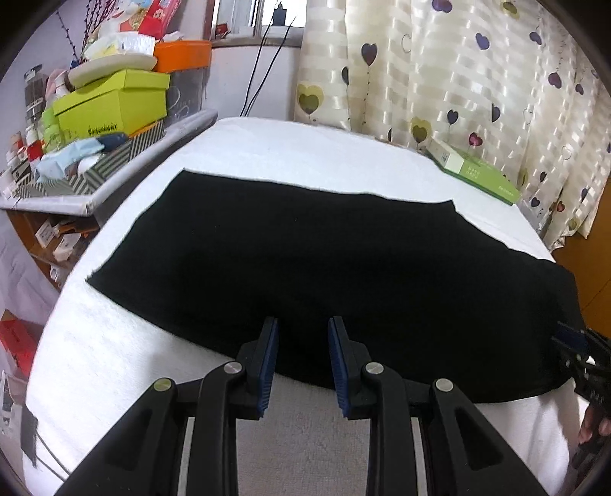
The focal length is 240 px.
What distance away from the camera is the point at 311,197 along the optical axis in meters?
0.222

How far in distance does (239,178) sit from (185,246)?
0.109m

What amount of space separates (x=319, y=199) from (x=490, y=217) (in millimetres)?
327

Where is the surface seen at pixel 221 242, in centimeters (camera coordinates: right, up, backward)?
(-6.0, 1.4, -16.8)

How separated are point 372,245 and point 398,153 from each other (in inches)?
12.88

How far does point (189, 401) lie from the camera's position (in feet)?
0.206

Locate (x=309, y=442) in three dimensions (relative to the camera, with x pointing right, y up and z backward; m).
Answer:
(0.004, -0.093, -0.095)

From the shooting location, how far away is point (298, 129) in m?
0.401

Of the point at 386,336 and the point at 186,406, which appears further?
the point at 386,336

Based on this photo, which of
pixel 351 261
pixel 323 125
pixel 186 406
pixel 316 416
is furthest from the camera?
pixel 323 125

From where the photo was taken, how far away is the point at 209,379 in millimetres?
68

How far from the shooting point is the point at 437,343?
134mm

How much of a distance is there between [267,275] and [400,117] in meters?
0.572

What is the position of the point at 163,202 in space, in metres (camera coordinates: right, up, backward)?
(-0.132, 0.057, -0.191)

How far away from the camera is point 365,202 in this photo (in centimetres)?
22.7

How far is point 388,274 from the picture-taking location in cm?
16.7

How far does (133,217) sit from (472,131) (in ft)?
2.523

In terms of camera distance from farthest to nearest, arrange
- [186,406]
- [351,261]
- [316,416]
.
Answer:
[351,261], [316,416], [186,406]

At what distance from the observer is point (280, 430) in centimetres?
9.8

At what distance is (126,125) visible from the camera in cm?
26.3

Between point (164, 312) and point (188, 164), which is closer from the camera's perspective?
point (164, 312)

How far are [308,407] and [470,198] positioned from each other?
16.96 inches
